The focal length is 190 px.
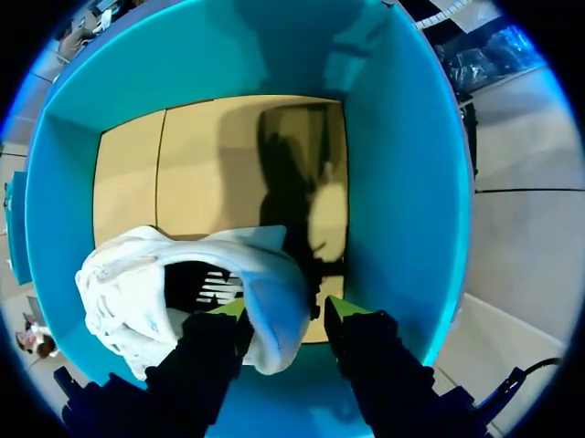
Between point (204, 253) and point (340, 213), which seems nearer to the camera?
point (204, 253)

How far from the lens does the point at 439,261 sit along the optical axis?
0.213 feet

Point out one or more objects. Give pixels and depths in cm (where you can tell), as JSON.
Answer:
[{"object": "shoebox", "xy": [206, 173], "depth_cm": 18.2}, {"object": "shoe", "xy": [128, 293]}]

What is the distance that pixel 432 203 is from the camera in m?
0.070

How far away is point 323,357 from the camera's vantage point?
0.167 meters

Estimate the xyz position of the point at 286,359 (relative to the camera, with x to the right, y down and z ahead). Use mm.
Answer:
(-2, 61, 72)

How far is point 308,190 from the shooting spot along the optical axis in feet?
0.617

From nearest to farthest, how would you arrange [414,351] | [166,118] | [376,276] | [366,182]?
1. [414,351]
2. [376,276]
3. [366,182]
4. [166,118]

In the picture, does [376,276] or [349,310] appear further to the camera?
[376,276]

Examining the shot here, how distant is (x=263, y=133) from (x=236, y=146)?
31 mm

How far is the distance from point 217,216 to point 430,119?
0.190 m

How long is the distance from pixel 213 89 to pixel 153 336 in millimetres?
230

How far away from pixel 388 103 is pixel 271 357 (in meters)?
0.156

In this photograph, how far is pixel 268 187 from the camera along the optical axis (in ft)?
0.611

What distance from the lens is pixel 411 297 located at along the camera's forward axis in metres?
0.082

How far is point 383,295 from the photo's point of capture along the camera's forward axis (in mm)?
114

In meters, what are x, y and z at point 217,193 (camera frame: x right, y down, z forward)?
(-0.075, -0.030, 0.184)

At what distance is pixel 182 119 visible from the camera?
0.578 feet
